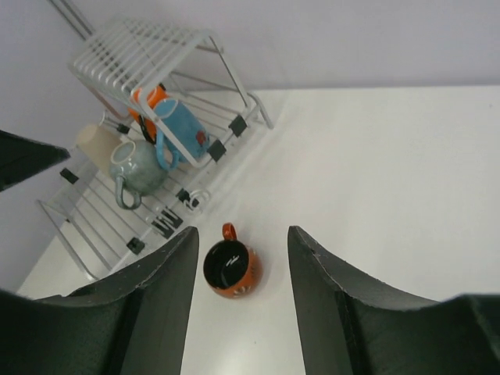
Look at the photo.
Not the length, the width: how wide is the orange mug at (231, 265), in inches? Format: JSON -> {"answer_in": 3}
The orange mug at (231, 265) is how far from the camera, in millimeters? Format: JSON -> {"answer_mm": 467}
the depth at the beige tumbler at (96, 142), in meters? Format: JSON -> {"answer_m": 0.58}
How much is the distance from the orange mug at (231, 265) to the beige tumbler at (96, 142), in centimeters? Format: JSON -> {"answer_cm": 35}
